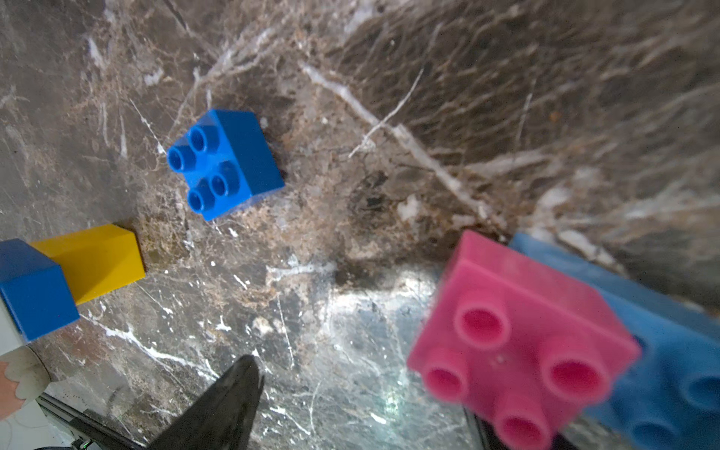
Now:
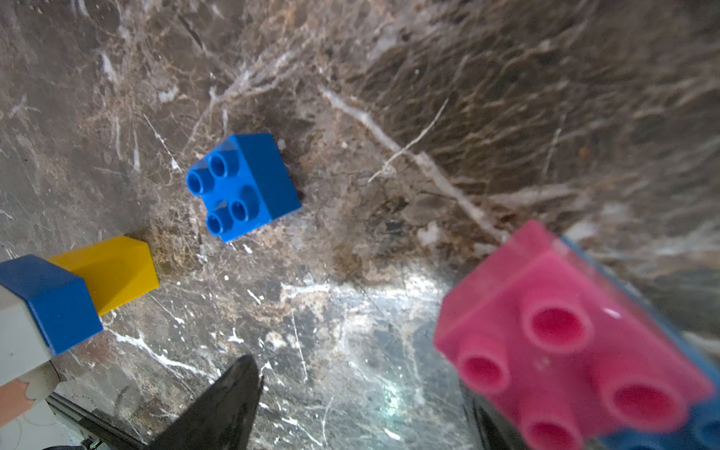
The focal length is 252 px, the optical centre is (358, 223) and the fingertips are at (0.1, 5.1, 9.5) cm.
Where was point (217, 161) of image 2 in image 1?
[197, 136]
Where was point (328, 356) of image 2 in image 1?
[314, 339]
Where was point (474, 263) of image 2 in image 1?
[452, 235]
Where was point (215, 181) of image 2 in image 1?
[196, 157]
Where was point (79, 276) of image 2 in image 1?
[56, 262]
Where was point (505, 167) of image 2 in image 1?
[479, 136]
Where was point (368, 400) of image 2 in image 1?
[354, 383]
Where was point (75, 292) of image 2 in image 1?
[50, 278]
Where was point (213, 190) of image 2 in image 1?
[194, 167]
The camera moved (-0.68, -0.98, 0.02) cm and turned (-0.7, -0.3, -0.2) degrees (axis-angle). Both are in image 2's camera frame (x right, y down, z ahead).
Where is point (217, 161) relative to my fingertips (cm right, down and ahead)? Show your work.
Match in image 1: (197, 136)
Lens distortion: small
Without the rotation = (197, 136) rotated by (0.7, 0.3, 0.2) degrees = (198, 132)
Disparity in y = 132 − 161 = -29 px
Pixels from centre = 132 − 223 = -91 px
Depth = (focal length × move down − pixels from centre × move ahead) ÷ disparity = (252 × (-0.98) − (-91) × 0.02) ÷ (-29) = (-246.96 − (-1.82)) ÷ (-29) = -245.14 ÷ (-29) = 8.5 cm
Right of the camera ≈ -4.7 cm
Down from the camera ≈ -1.9 cm
Offset = (right, down, depth) − fingertips = (-4.7, -1.9, 8.5) − (0.1, 5.1, 9.5) = (-4.8, -7.0, -1.0) cm
Would closing now pinch that exact spot? no
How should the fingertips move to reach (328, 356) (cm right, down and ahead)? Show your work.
Match in image 1: (314, 339)
Lens distortion: small, but non-square pixels can throw off triangulation
Depth ≈ 13.1 cm
Right of the camera ≈ -1.6 cm
Down from the camera ≈ 6.4 cm
Offset = (right, down, depth) − fingertips = (-1.6, 6.4, 13.1) − (0.1, 5.1, 9.5) = (-1.7, 1.3, 3.6) cm
Would closing now pinch that exact spot? no
